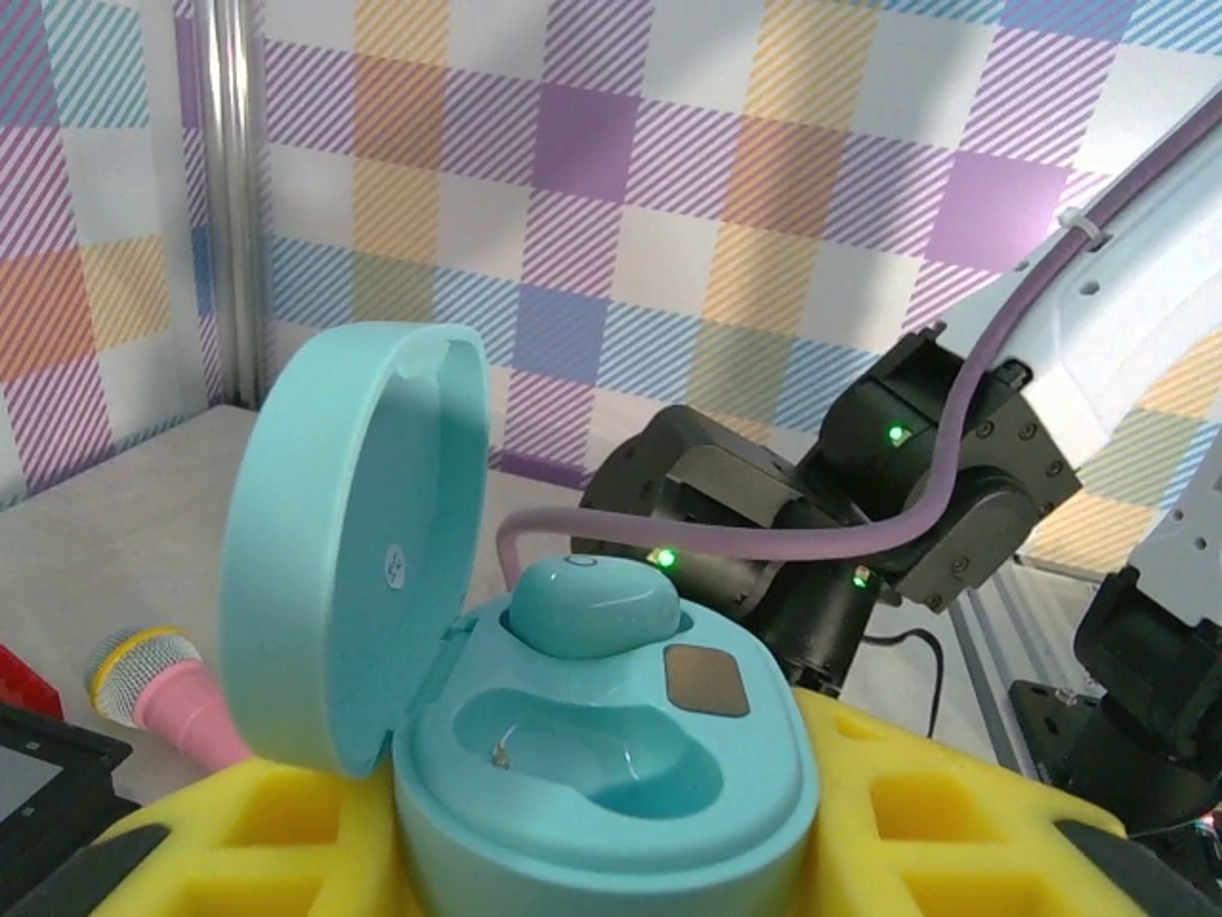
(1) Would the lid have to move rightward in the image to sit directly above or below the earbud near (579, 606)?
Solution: yes
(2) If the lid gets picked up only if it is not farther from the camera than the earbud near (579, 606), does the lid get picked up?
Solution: yes
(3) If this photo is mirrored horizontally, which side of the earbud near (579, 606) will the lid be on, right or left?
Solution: right
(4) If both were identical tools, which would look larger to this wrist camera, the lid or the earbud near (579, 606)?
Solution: the lid
